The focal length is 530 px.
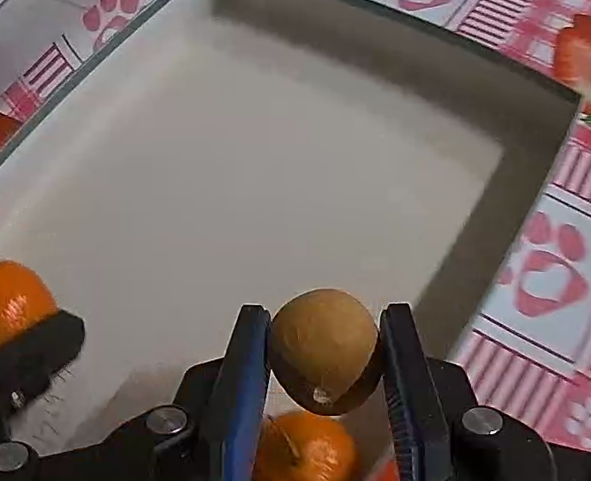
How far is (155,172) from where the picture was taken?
238 millimetres

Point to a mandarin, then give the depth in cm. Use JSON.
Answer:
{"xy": [307, 460], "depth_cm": 14.4}

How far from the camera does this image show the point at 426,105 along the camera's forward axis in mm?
228

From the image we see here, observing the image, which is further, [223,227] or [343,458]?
[223,227]

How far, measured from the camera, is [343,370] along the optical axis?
10.5 cm

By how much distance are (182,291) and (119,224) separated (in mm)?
48

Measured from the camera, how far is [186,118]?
0.818ft

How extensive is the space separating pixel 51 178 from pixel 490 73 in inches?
8.41

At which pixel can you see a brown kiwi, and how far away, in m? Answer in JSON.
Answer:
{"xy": [325, 349], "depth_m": 0.105}

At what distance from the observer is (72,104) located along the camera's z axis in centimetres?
23.7

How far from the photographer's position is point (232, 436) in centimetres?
8.0

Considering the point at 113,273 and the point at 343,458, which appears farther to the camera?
the point at 113,273

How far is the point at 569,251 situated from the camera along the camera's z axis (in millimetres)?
189

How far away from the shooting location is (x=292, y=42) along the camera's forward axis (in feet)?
0.848

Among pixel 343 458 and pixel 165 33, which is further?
pixel 165 33

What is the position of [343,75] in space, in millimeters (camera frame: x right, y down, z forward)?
(23, -79, 244)

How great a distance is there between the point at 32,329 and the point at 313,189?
0.125m

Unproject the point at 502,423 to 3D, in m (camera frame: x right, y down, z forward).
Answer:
(0.032, 0.030, 0.076)

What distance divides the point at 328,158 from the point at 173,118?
82mm
